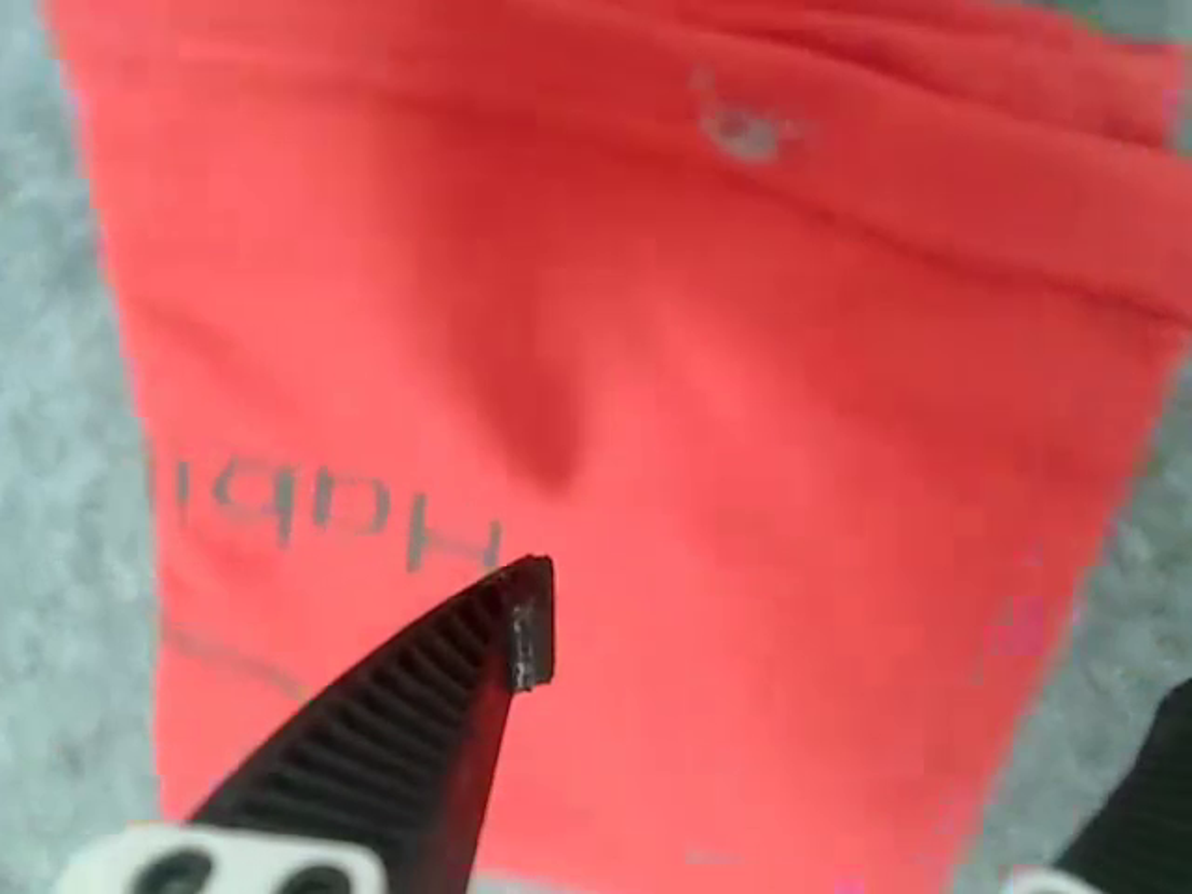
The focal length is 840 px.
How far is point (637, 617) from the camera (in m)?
0.161
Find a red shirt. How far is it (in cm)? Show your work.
Location: (745, 336)
Edge pixels: (151, 446), (1142, 446)
Size in pixels = 1142 - 151 = 991 px
Real size ≈ 17.8 cm
Distance = focal length · real size / size in pixels = 840 · 17.8 / 991 = 15.1 cm
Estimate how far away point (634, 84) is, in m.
0.131
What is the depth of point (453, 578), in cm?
15.7
